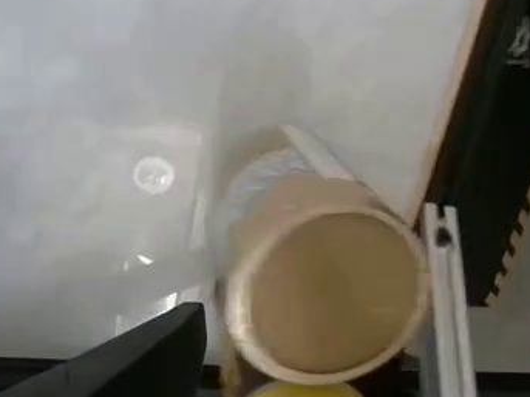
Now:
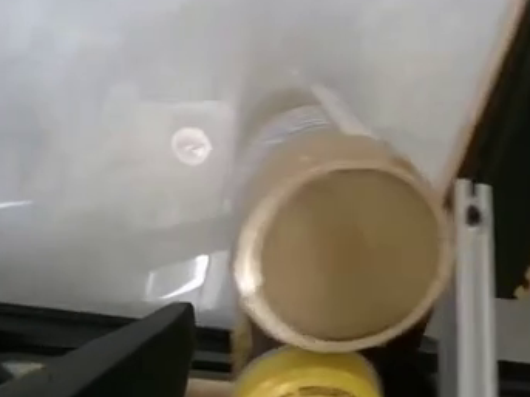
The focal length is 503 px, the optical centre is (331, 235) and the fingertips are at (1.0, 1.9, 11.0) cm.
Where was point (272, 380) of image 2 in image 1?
out of view
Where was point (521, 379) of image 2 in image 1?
[500, 388]
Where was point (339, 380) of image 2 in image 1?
out of view
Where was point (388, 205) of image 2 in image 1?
[368, 243]
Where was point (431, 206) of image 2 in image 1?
[408, 241]
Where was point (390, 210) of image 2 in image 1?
[370, 248]
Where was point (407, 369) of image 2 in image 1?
[392, 393]
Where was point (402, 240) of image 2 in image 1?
[382, 274]
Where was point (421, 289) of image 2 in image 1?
[403, 318]
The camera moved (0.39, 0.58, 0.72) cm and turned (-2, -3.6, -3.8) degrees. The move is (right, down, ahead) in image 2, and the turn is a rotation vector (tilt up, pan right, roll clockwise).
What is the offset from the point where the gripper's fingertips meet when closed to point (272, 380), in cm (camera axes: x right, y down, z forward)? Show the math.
Match in image 1: out of view, so can't triangulate
Depth by eye ≈ 14.8 cm
Right of the camera = (x − centre x) × depth ÷ focal length = (272 − 331) × 14.8 ÷ 503 = -1.7 cm
Down from the camera = (y − centre y) × depth ÷ focal length = (380 − 235) × 14.8 ÷ 503 = 4.3 cm
From the fingertips = (right, down, depth) − fingertips = (-1.7, 4.3, 14.8) − (1.0, 1.9, 11.0) = (-2.7, 2.4, 3.8) cm
Between the fingers? no
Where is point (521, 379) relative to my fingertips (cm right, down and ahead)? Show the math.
Match in image 1: (500, 388)
Lens distortion: small
Without the rotation = (500, 388) rotated by (2, 3.6, 3.8) degrees = (524, 384)
Shift in y = 384 − 379 = 5 px, too small to triangulate
Depth by eye ≈ 30.6 cm
Right of the camera = (x − centre x) × depth ÷ focal length = (521 − 331) × 30.6 ÷ 503 = 11.6 cm
Down from the camera = (y − centre y) × depth ÷ focal length = (379 − 235) × 30.6 ÷ 503 = 8.8 cm
From the fingertips = (right, down, depth) − fingertips = (11.6, 8.8, 30.6) − (1.0, 1.9, 11.0) = (10.6, 6.9, 19.6) cm
Between the fingers? no
